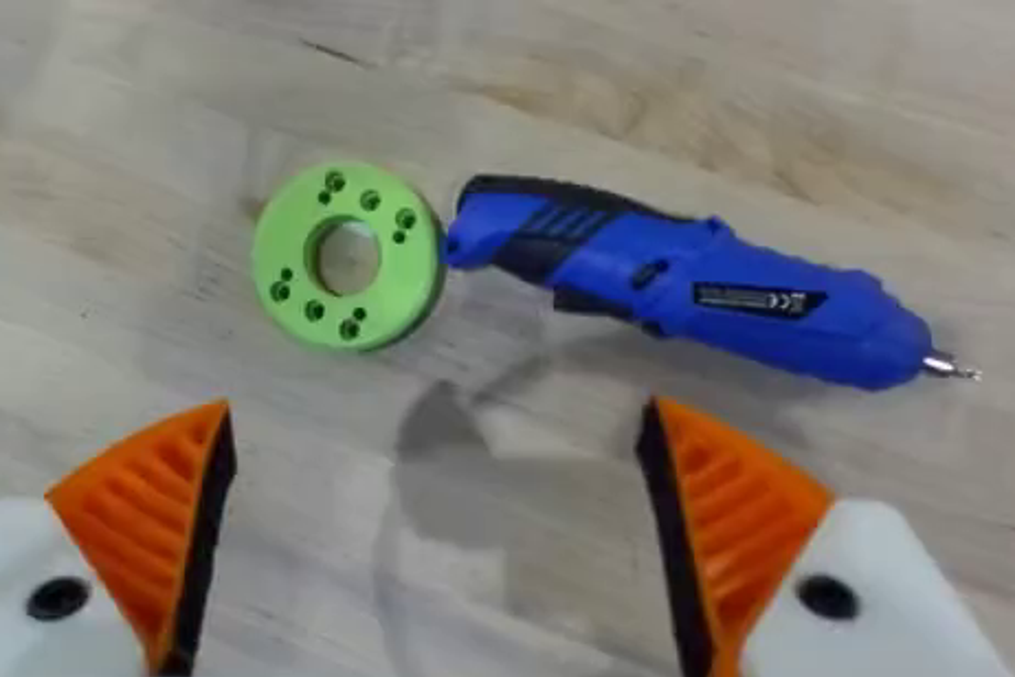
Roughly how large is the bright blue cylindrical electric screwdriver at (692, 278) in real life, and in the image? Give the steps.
Physical size ≈ 19.4 cm
Endpoints: (458, 216), (929, 342)
Size in the image = √((929 − 458)² + (342 − 216)²) = 488 px
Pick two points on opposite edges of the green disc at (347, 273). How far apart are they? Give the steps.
Physical size ≈ 8.6 cm
Endpoints: (347, 163), (347, 348)
Size in the image = 348 − 163 = 185 px
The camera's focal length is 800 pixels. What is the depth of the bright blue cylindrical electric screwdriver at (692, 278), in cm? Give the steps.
Distance from the camera = focal length × physical size / size in the image = 800 × 19.4 / 488 = 31.8 cm
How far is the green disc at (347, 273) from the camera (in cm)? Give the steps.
Distance from the camera = focal length × physical size / size in the image = 800 × 8.6 / 185 = 37.2 cm
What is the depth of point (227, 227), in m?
0.404
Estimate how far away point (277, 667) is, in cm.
40.7
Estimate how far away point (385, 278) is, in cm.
37.1
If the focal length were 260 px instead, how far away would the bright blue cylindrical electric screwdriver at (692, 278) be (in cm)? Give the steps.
Distance from the camera = focal length × physical size / size in the image = 260 × 19.4 / 488 = 10.3 cm
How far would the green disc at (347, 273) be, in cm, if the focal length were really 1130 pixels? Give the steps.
Distance from the camera = focal length × physical size / size in the image = 1130 × 8.6 / 185 = 52.5 cm
